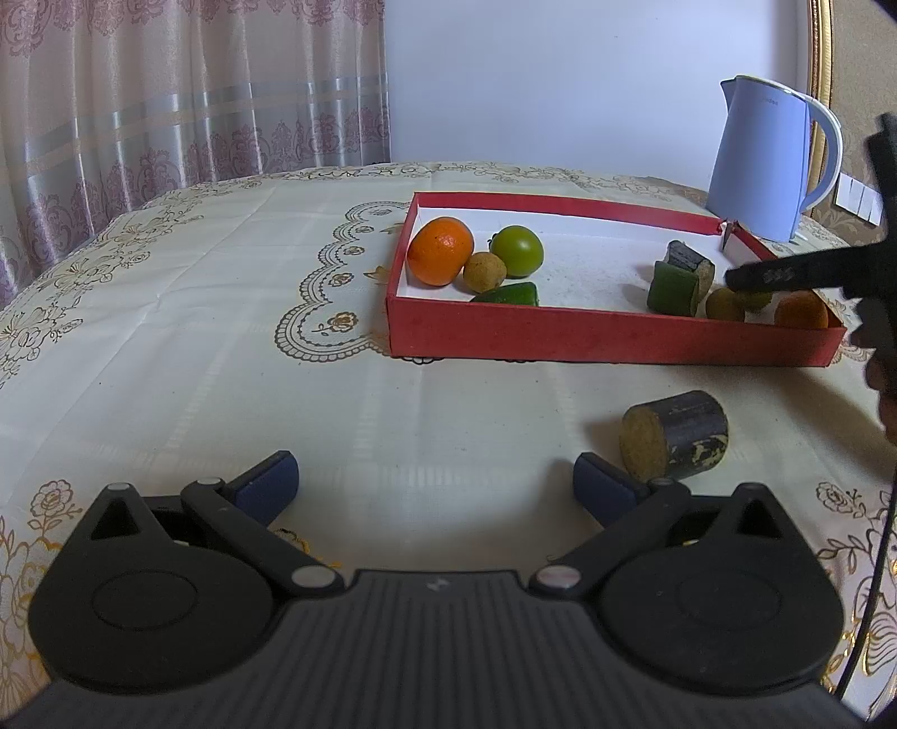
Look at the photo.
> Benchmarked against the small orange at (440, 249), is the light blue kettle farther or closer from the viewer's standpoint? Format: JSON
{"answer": "farther"}
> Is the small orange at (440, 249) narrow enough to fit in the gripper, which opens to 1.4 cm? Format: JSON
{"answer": false}
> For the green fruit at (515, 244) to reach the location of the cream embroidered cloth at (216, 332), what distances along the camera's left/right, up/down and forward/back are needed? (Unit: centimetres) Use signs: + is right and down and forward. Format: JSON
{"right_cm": -18.7, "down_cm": 5.8, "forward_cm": -3.1}
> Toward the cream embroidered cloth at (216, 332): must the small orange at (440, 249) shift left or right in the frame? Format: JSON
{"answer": "left"}
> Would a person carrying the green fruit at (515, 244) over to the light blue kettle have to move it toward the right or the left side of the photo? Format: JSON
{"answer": "right"}
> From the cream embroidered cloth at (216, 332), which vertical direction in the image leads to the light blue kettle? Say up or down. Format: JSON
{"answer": "up"}
